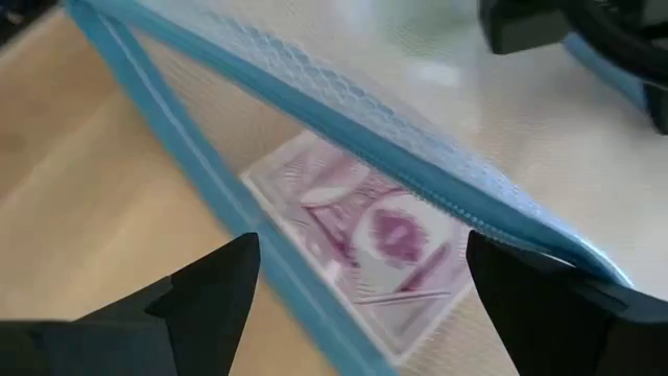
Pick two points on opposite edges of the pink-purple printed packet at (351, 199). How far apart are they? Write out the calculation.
Real size ≈ 10.3 cm
Edges: (298, 135), (446, 315)
Size in pixels = √((446 − 298)² + (315 − 135)²) = 233 px
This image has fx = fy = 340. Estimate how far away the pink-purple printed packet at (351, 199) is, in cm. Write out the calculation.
Distance = focal length × real size ÷ size in pixels = 340 × 10.3 ÷ 233 = 15.0 cm
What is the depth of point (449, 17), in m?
0.201
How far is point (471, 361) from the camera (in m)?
0.138
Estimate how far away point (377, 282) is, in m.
0.143
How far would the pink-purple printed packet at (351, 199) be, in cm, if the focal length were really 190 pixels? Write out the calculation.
Distance = focal length × real size ÷ size in pixels = 190 × 10.3 ÷ 233 = 8.4 cm
